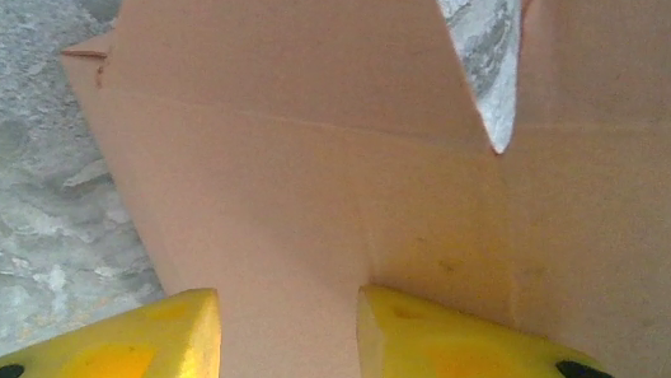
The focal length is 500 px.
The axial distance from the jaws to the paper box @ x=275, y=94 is 0.012 meters.
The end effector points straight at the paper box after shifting 0.002 meters to the left and 0.039 meters up.
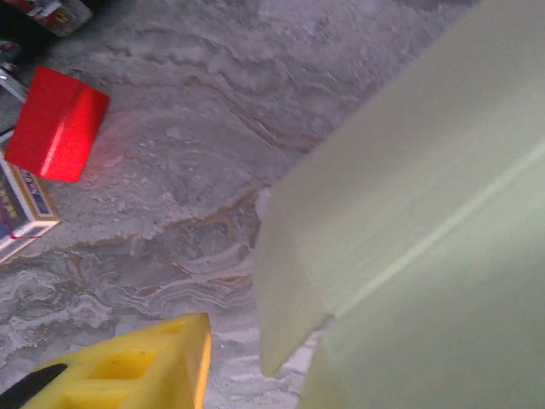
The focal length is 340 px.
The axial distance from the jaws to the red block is 0.115 meters.
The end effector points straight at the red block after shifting 0.132 meters to the left and 0.022 meters up.
